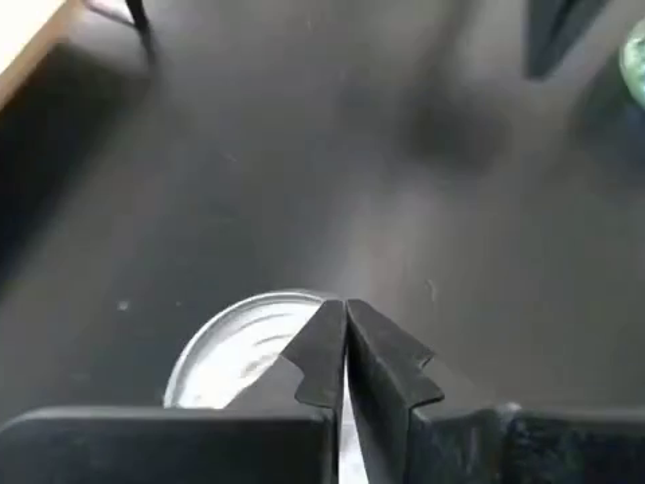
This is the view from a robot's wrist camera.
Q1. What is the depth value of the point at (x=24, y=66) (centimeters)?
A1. 18.7 centimeters

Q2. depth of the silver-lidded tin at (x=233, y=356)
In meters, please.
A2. 0.181 meters

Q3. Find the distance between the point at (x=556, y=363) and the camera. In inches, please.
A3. 7.7 inches

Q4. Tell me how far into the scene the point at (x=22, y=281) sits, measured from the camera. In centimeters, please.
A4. 19.2 centimeters

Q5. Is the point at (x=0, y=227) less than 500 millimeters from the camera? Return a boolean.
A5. True

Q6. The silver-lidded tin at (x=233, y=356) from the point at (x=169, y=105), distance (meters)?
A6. 0.134 meters

